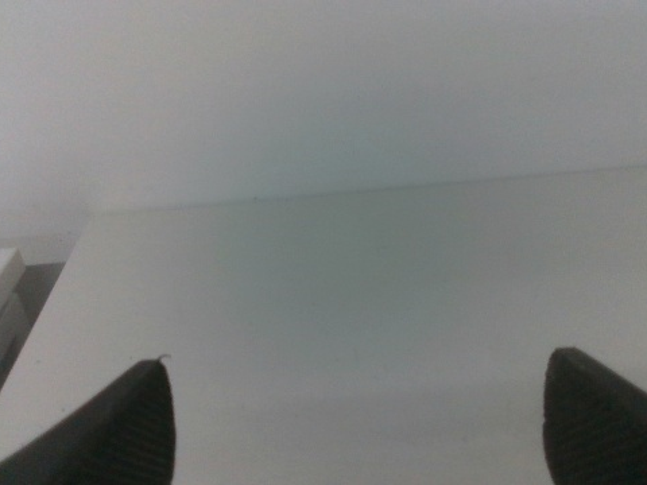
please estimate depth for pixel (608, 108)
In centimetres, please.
In camera coordinates, pixel (608, 108) has a depth of 61.6 cm.
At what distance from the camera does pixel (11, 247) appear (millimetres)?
Relative to the camera, pixel (11, 247) sits at a depth of 654 mm.
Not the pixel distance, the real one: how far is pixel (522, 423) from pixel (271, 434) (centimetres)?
A straight line from pixel (522, 423) to pixel (271, 434) would be 15.3 cm long.
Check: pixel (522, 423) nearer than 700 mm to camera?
Yes.
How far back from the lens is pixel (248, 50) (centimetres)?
The depth of pixel (248, 50) is 55.8 cm.
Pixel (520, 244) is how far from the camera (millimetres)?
The camera is separated from pixel (520, 244) by 539 mm.
